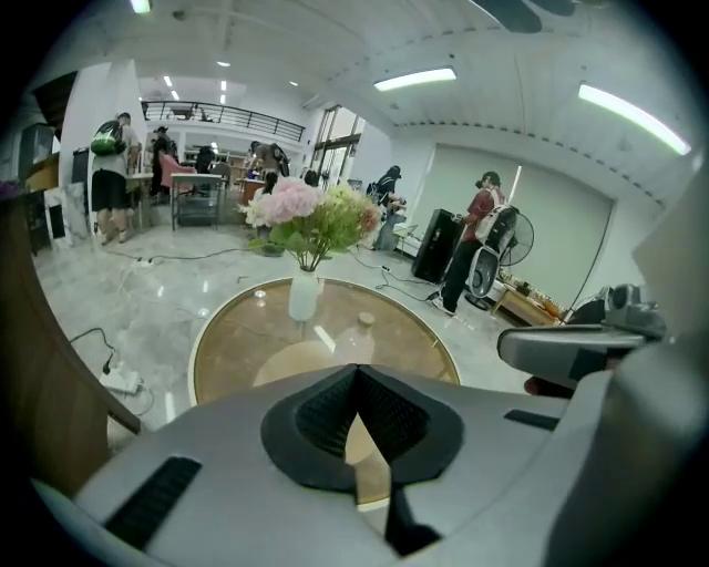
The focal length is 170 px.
Comparing how far the spot at pixel 429,197 and the spot at pixel 365,155 are from the camera, the farther is the spot at pixel 365,155.
The Euclidean distance from the spot at pixel 352,173 to the spot at pixel 341,244 measures 4.8m.
Measured in 3D, the distance from the spot at pixel 429,197 to the spot at pixel 458,359 is 3.2m.
Measured point to point, the spot at pixel 243,306 and the spot at pixel 245,246 are 1.7m apart.
